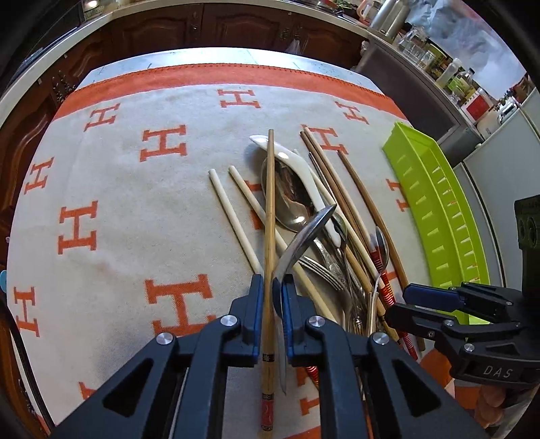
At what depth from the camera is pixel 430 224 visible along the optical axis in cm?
18.5

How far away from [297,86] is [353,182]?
181 mm

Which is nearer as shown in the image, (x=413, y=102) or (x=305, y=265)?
(x=305, y=265)

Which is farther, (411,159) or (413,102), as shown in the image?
(413,102)

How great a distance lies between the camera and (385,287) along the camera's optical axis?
15.3 cm

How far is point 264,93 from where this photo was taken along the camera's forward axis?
0.760 ft

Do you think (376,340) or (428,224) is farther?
(428,224)

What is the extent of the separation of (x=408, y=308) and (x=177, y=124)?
25.9 centimetres

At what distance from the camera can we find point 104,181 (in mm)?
140

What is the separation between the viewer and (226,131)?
19.0 cm

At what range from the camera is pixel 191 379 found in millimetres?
46

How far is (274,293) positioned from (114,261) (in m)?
0.118

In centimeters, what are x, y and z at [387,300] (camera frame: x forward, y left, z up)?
(14.9, -10.2, -6.1)

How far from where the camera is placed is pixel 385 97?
35.4 centimetres

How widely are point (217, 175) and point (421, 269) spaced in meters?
0.236

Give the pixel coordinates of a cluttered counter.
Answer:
(439, 61)

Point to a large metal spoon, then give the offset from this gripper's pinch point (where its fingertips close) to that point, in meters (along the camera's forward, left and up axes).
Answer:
(304,236), offset (-0.012, -0.021, 0.030)

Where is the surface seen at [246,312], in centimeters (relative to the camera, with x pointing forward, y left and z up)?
(8.4, 0.9, -3.6)

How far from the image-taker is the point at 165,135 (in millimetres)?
171

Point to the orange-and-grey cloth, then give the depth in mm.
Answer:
(118, 203), 137 mm

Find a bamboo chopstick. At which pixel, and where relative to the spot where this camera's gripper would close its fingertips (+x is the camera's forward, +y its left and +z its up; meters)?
(269, 236), offset (0.008, -0.001, 0.030)
